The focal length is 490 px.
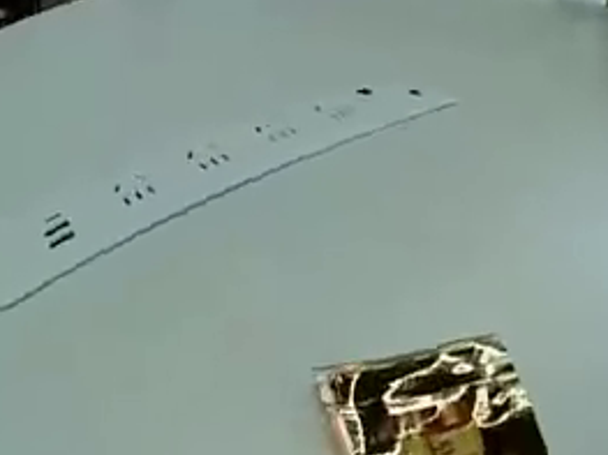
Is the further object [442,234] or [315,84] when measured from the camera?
[315,84]

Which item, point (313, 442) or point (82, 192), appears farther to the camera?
point (82, 192)

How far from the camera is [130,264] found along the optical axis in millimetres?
195

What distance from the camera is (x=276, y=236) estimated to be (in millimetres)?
206

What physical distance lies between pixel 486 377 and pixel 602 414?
0.147 feet

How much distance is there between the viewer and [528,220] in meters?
0.21

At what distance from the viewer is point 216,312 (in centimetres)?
17.5

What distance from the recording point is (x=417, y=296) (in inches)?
7.05

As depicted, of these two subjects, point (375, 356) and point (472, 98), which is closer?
point (375, 356)

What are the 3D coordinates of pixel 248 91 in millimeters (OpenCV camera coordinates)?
(-38, -91, 318)

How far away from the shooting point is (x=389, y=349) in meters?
0.16

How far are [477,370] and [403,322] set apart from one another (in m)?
0.03

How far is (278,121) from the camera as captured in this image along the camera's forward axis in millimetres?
284

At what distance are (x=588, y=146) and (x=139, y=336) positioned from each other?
28.2cm

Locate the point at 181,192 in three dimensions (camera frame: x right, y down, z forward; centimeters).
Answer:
(-5.9, -1.8, 23.2)

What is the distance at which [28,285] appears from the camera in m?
0.19

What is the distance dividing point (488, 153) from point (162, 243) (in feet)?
0.59

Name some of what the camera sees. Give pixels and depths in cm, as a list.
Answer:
- gold packet (438,442): 13.1 cm
